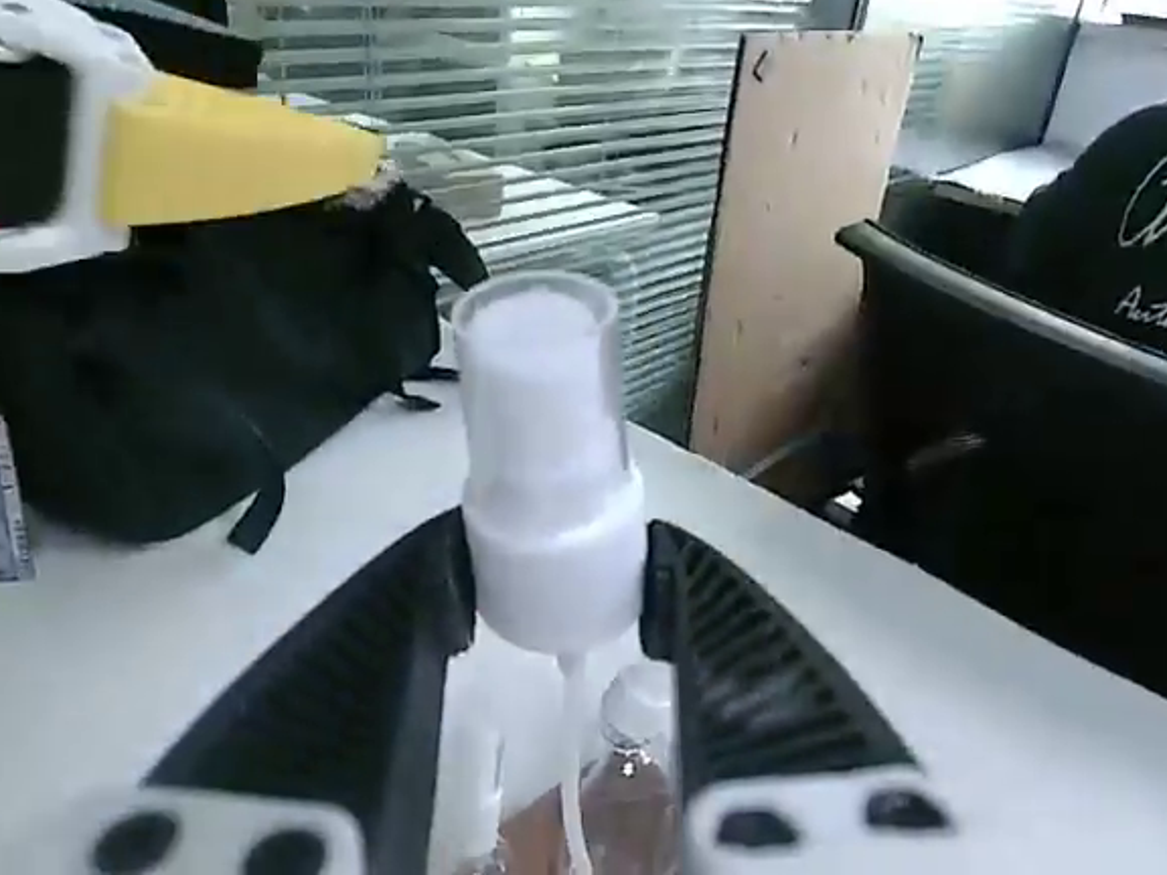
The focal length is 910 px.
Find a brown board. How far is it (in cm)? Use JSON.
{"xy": [805, 227], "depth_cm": 123.2}
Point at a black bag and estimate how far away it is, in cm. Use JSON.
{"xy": [177, 369], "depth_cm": 54.4}
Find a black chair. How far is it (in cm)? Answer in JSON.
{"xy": [1009, 472], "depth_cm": 60.9}
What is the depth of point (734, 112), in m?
1.05
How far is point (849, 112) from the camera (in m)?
1.20
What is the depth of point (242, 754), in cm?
8.3
